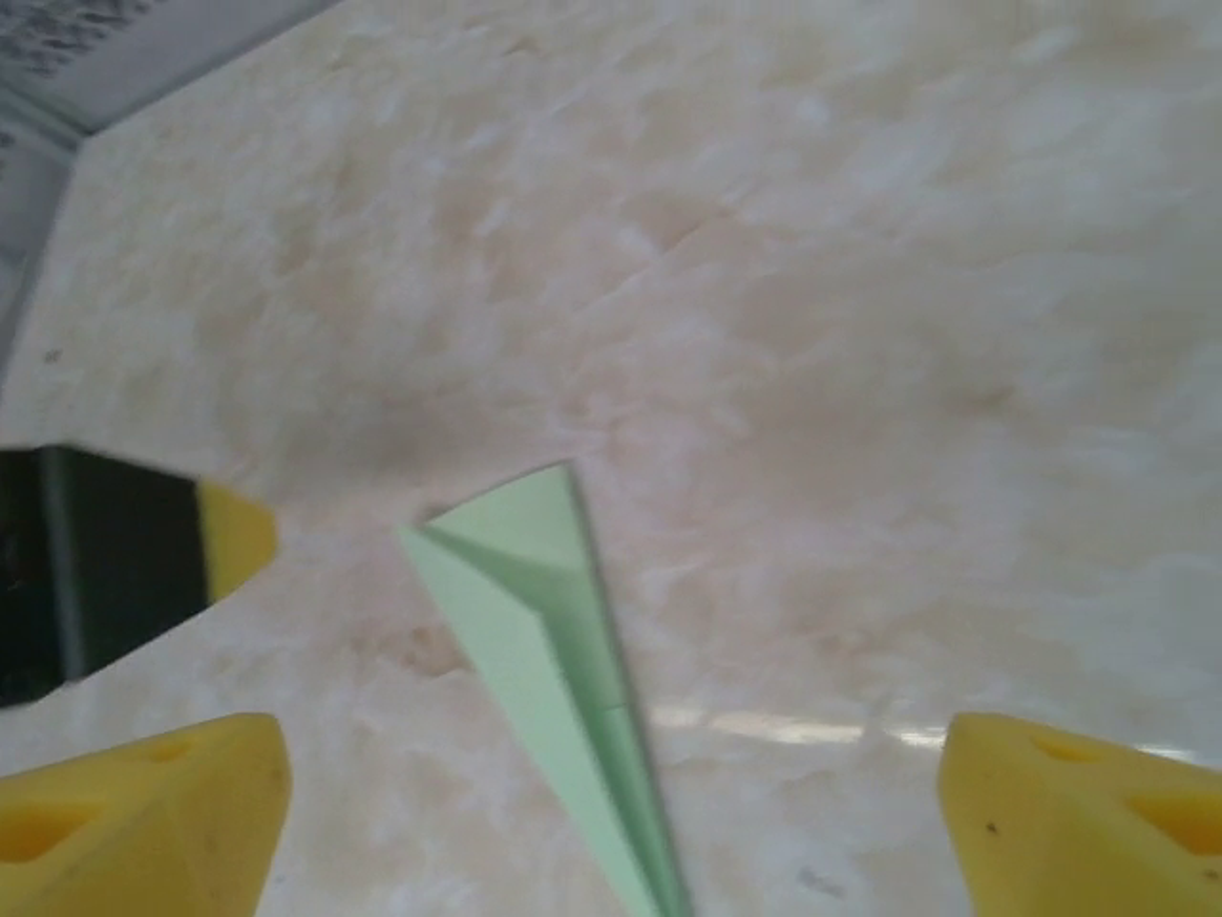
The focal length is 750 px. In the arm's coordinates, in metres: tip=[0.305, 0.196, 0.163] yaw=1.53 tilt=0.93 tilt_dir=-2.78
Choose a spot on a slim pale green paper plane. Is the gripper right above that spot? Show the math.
Slim pale green paper plane: at (503, 562)
Going straight down, the gripper lands at: (859, 756)
Gap right in the picture ≈ -0.131 m
Gap up in the picture ≈ 0.075 m
Picture right, in the arm's axes = (cos(yaw), sin(yaw)) = (cos(1.53), sin(1.53)) = (0.041, 0.999)
Picture up, in the arm's axes = (-sin(yaw), cos(yaw)) = (-0.999, 0.041)
Move = gap right × picture right + gap up × picture up = -0.131 × (0.041, 0.999) + 0.075 × (-0.999, 0.041) = (-0.080, -0.128) m
New position = tip + move = (0.305, 0.196) + (-0.080, -0.128) = (0.225, 0.068) m
Distance to move = √((-0.080)² + (-0.128)²) = 0.151 m
Lined up (within 0.02 m)? 0.151 ≥ 0.02, so no
